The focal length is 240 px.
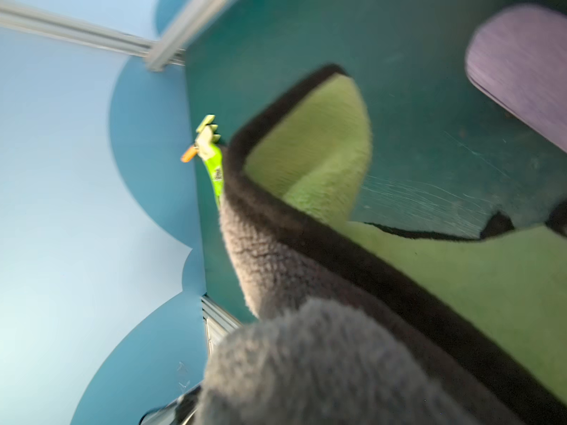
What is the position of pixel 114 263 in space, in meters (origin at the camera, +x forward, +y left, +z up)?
(0.660, 0.463, -0.131)

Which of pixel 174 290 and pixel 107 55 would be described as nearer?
pixel 107 55

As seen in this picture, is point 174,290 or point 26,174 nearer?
point 26,174

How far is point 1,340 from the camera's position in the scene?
538 mm

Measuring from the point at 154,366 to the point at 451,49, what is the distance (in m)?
0.987

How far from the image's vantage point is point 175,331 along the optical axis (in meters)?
0.785

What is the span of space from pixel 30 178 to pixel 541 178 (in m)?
0.865

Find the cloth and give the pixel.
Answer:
(314,350)

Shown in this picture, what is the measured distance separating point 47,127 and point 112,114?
0.133m

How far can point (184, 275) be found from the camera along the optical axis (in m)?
0.782

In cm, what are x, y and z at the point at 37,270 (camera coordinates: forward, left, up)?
(56.1, 57.4, -12.7)

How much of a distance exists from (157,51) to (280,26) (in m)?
0.383

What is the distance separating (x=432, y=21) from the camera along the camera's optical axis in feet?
0.830

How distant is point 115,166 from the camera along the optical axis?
0.635m

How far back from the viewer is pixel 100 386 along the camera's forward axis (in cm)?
67.4

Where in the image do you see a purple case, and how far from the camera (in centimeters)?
(550, 88), 20.0 centimeters

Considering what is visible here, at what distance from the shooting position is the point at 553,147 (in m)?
0.206

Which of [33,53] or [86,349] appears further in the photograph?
[86,349]

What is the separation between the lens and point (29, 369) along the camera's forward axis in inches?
22.55
